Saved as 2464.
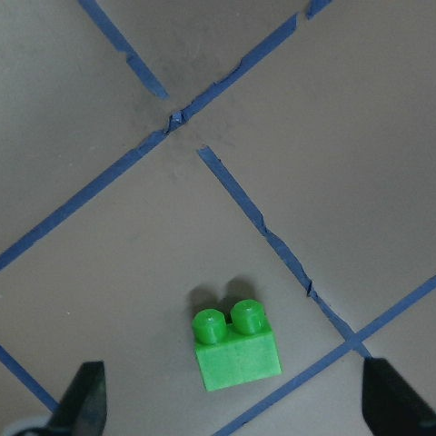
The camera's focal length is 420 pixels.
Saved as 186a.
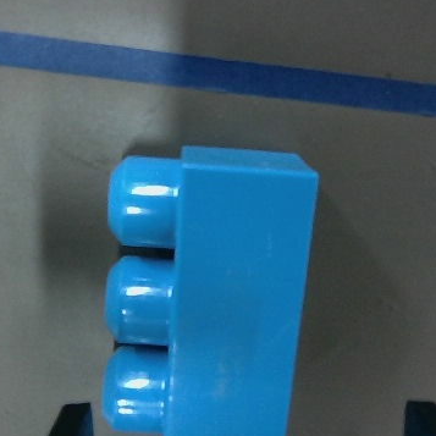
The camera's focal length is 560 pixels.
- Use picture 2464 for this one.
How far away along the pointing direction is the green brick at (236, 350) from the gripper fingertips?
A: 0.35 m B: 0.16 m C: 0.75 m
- B
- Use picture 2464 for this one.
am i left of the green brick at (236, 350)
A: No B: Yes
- B
